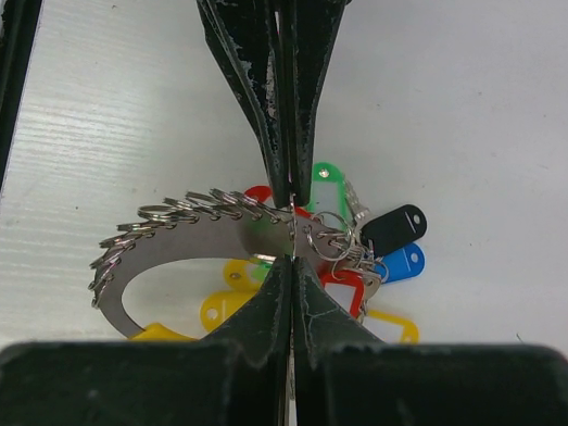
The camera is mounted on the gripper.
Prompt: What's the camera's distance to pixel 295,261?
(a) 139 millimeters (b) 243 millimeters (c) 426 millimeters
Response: (a) 139 millimeters

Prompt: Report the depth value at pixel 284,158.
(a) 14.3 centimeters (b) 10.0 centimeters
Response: (a) 14.3 centimeters

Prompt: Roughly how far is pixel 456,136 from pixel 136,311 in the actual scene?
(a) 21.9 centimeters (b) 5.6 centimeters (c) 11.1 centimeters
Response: (a) 21.9 centimeters

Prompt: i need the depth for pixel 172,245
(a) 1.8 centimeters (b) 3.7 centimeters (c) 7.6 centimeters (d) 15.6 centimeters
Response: (d) 15.6 centimeters

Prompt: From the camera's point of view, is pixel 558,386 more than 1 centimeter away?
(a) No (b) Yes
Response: (b) Yes

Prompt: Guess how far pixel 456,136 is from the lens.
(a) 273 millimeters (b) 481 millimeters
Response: (a) 273 millimeters

